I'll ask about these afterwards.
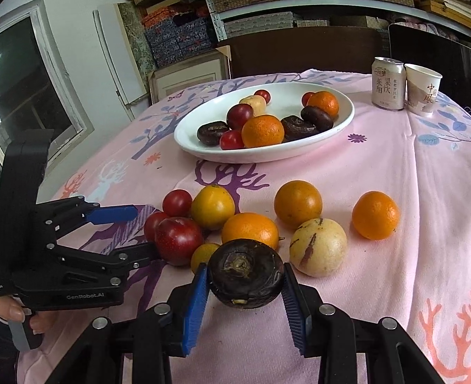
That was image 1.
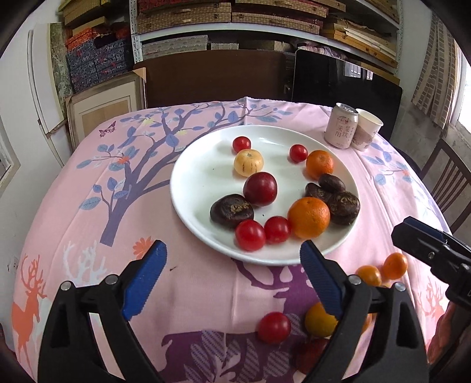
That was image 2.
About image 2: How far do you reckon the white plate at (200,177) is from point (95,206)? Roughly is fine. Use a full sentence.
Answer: The distance of the white plate at (200,177) from point (95,206) is about 18 cm.
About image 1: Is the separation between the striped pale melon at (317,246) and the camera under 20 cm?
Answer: Yes
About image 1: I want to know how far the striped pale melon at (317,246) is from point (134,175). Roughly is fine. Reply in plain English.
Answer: Straight-line distance, the striped pale melon at (317,246) to point (134,175): 29 cm.
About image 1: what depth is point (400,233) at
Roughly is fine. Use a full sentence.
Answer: Point (400,233) lies at roughly 13 cm from the camera.
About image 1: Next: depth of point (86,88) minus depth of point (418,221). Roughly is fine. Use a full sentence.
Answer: With point (418,221) set to zero depth, point (86,88) sits at 87 cm.
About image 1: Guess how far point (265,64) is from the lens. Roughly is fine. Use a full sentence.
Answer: From where the picture was taken, point (265,64) is about 104 cm away.
